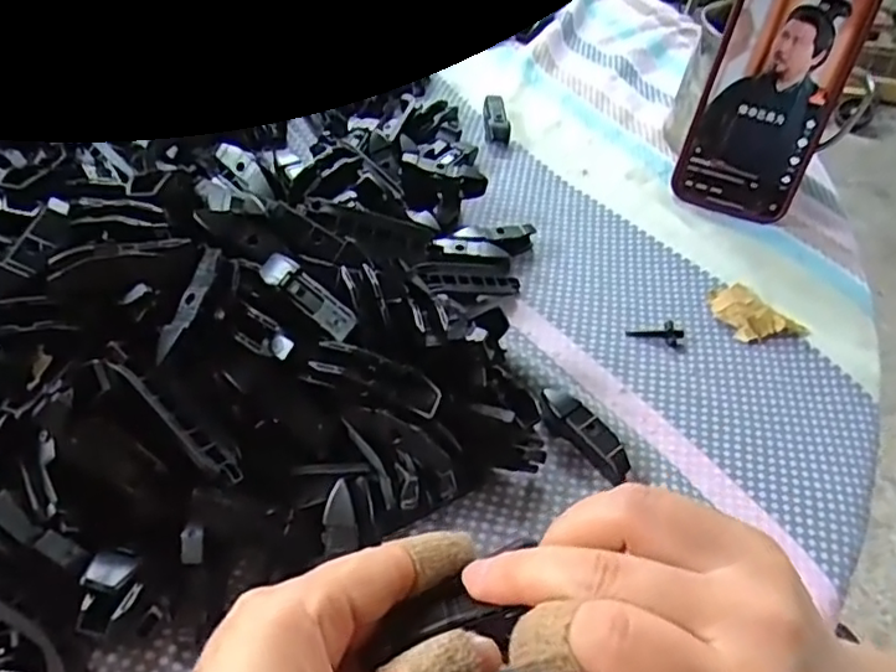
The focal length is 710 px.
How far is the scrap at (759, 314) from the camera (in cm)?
38.9
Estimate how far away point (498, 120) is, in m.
0.496
